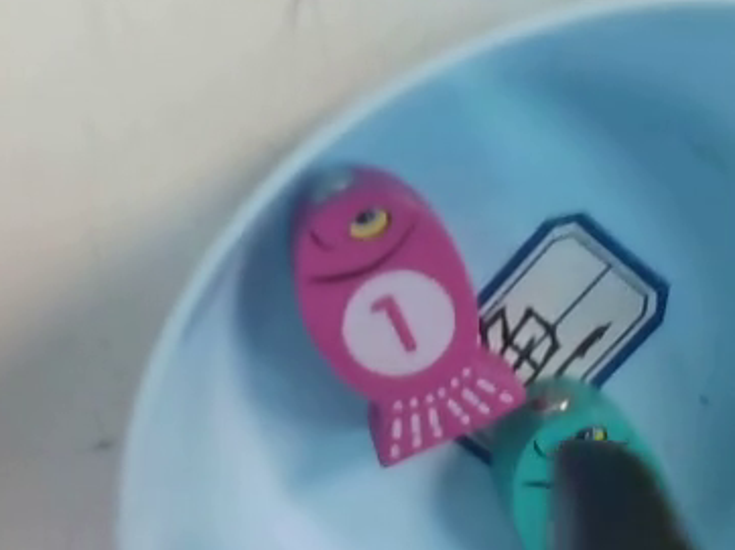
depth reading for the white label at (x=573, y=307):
180 millimeters
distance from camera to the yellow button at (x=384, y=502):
not found
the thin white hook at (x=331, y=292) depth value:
not visible
